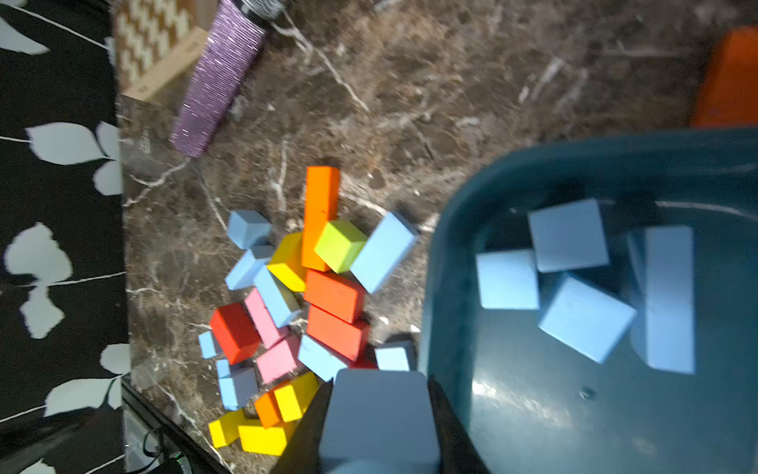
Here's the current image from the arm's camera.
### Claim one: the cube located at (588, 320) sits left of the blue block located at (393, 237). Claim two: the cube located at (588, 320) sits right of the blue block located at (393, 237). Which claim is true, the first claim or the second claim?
the second claim

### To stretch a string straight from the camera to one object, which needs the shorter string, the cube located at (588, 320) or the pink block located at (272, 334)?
the cube

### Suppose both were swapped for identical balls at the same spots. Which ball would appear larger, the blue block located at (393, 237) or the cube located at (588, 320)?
the cube

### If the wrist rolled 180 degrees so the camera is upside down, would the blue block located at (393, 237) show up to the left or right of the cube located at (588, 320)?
right

